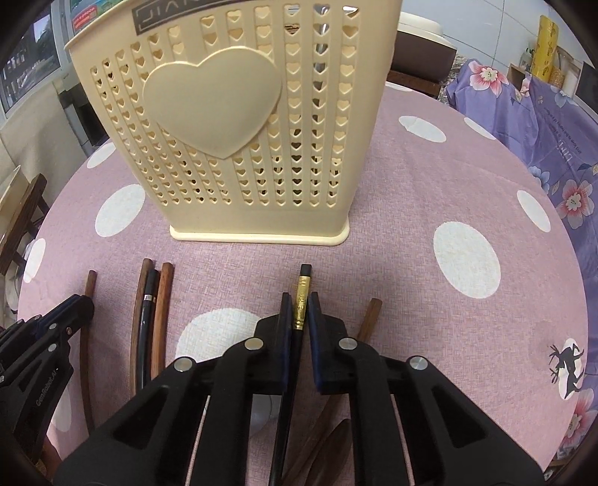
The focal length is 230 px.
is the surface at (351, 79) further away than 10 centimetres from cam
1) Yes 2) No
Answer: 2) No
Say how far the surface at (209, 241) is from the surface at (351, 79).
1) 13.5 centimetres 2) 5.1 centimetres 3) 8.2 centimetres 4) 3.1 centimetres
Answer: 1) 13.5 centimetres
Please report the distance between the lens and the surface at (457, 251).
1) 9.7 centimetres 2) 14.8 centimetres
Answer: 2) 14.8 centimetres
What's the depth to the surface at (222, 255)?
1) 10.0 centimetres 2) 15.0 centimetres 3) 22.6 centimetres
Answer: 2) 15.0 centimetres
I need to know: is the surface at (209, 241) over 30 centimetres from the camera?
1) No 2) Yes
Answer: 1) No
Please report the distance between the lens and the surface at (289, 398).
1) 5.8 centimetres 2) 9.6 centimetres
Answer: 2) 9.6 centimetres
